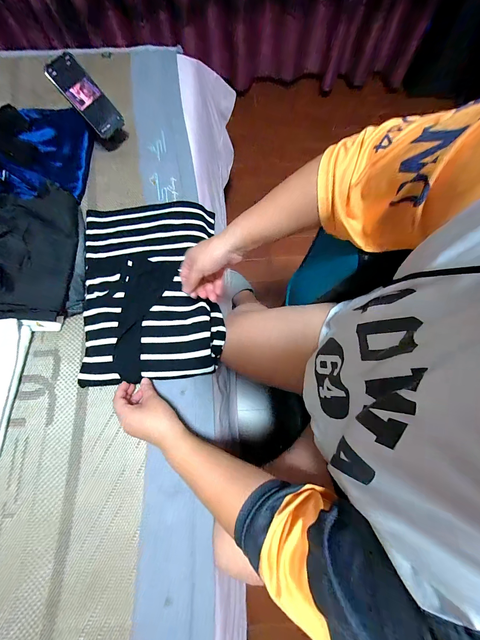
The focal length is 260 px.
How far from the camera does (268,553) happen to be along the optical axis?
29.1cm

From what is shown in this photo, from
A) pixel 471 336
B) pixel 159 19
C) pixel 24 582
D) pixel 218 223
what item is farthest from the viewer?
pixel 159 19

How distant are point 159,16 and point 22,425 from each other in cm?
151.9

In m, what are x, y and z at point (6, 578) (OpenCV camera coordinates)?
(-0.377, 0.418, 0.420)

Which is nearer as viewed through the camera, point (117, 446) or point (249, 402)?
point (117, 446)

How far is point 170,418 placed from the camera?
41.5cm

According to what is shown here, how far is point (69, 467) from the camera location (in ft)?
1.54

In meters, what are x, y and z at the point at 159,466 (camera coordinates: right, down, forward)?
(-0.140, 0.254, 0.452)

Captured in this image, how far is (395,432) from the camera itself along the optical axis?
258 millimetres

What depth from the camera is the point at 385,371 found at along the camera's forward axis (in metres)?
0.31

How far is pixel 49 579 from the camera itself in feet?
1.37

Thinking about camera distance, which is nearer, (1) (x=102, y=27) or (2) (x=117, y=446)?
(2) (x=117, y=446)

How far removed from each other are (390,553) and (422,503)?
0.05 meters

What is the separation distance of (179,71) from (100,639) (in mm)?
1260

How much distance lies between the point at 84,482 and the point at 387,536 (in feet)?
1.59

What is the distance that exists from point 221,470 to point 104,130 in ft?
2.48

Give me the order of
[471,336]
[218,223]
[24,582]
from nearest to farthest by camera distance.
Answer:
[471,336]
[24,582]
[218,223]

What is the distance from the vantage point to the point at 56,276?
522 millimetres

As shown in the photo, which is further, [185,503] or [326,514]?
[185,503]

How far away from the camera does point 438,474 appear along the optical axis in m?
0.21

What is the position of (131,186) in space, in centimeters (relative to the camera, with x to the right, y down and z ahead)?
(-25.7, -31.6, 61.5)

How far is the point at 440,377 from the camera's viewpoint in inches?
9.25

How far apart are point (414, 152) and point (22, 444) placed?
729 mm
